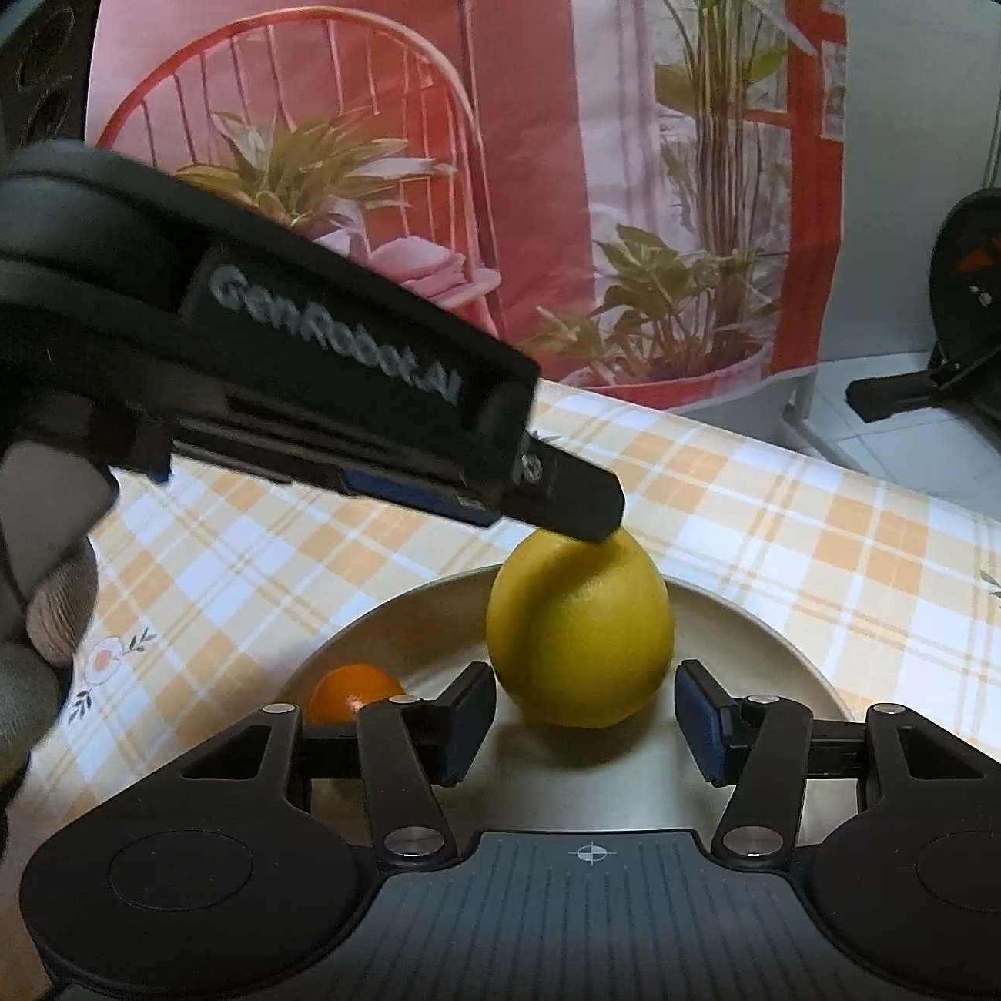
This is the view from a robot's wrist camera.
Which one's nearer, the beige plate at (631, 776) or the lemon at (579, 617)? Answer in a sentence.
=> Between the beige plate at (631, 776) and the lemon at (579, 617), the one closer to the camera is the lemon.
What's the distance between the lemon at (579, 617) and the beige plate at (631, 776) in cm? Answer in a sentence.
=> The distance separating the lemon at (579, 617) and the beige plate at (631, 776) is roughly 6.7 cm.
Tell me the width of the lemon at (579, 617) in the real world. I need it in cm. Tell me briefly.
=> Width-wise, the lemon at (579, 617) comes in at 4.6 cm.
